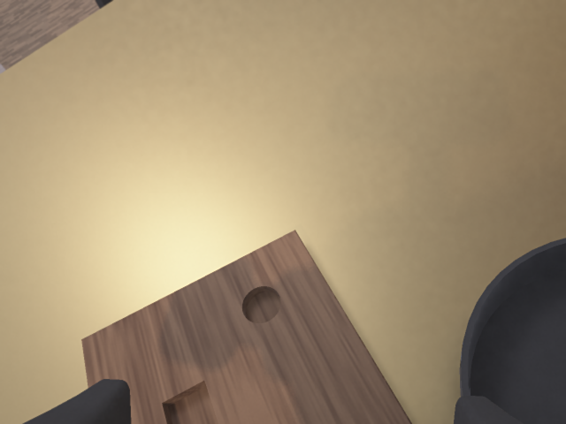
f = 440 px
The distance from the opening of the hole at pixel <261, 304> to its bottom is 0.5 cm.
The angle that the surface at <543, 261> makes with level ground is 84 deg.
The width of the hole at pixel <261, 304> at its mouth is 1.5 cm.
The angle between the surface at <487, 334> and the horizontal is 0 deg.
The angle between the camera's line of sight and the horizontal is 51 deg.
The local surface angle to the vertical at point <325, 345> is 90 deg.
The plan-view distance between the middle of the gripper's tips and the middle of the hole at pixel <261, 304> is 4.9 cm.
